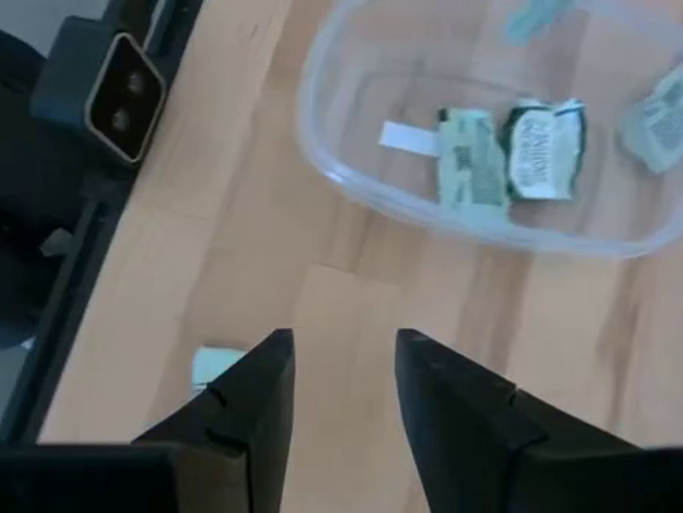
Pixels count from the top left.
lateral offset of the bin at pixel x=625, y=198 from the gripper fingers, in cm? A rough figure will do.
It comes to 13cm right.
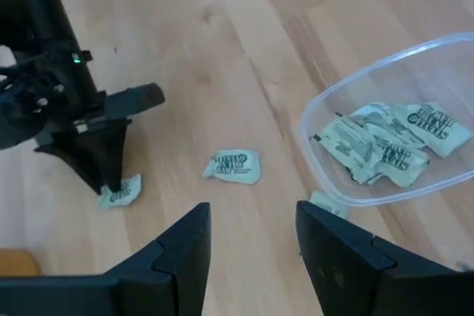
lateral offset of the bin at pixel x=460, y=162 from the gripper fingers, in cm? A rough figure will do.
It comes to 17cm right.
